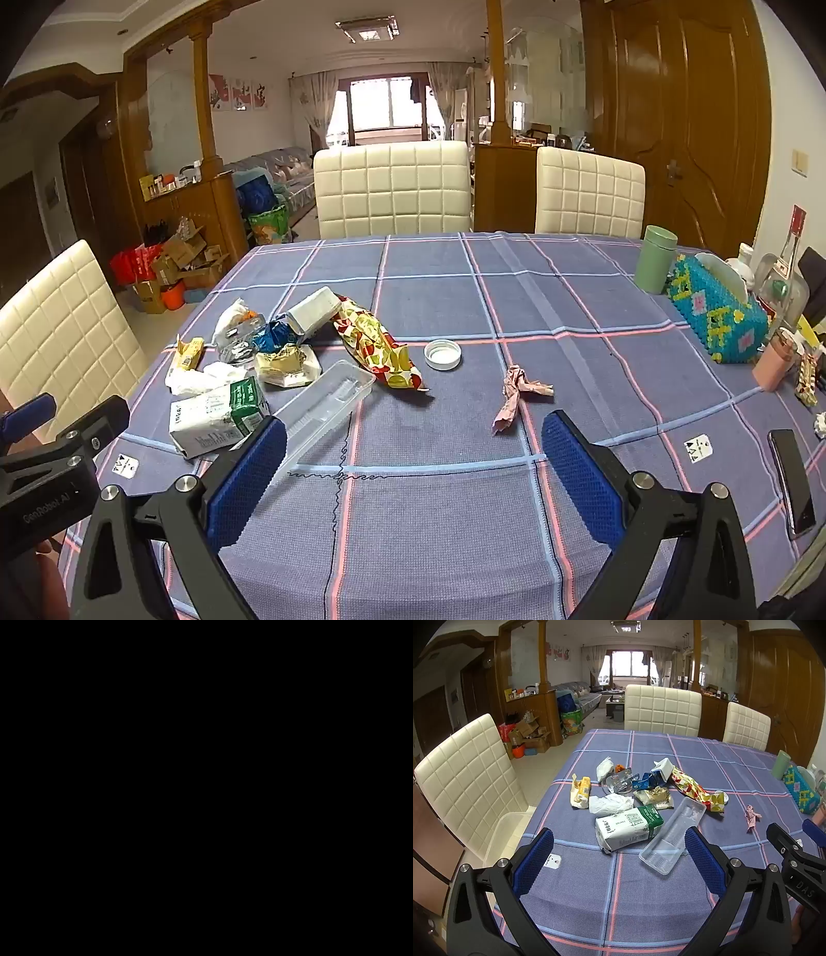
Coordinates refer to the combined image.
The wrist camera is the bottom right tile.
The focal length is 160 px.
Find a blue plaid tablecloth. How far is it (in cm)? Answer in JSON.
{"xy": [619, 891], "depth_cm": 19.5}
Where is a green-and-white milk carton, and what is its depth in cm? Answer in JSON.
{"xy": [628, 828], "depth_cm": 23.8}
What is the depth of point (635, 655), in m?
4.32
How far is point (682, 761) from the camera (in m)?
0.47
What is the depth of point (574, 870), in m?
0.22
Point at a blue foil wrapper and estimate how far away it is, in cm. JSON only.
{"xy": [649, 780], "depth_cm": 33.2}
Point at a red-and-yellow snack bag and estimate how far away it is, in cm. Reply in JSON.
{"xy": [696, 789], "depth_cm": 32.9}
